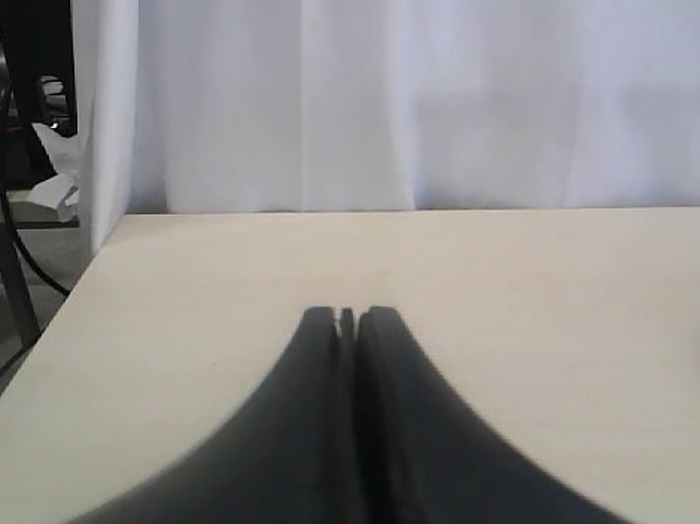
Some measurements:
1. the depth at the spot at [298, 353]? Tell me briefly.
The range from the camera to the spot at [298, 353] is 9.7 cm.
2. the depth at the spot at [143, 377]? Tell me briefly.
The range from the camera to the spot at [143, 377] is 49.3 cm.
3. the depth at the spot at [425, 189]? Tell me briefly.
The range from the camera to the spot at [425, 189] is 70.4 cm.
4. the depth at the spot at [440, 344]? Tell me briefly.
The range from the camera to the spot at [440, 344] is 50.3 cm.
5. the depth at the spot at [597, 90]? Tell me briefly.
The range from the camera to the spot at [597, 90] is 64.4 cm.
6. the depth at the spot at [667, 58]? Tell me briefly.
The range from the camera to the spot at [667, 58] is 62.7 cm.
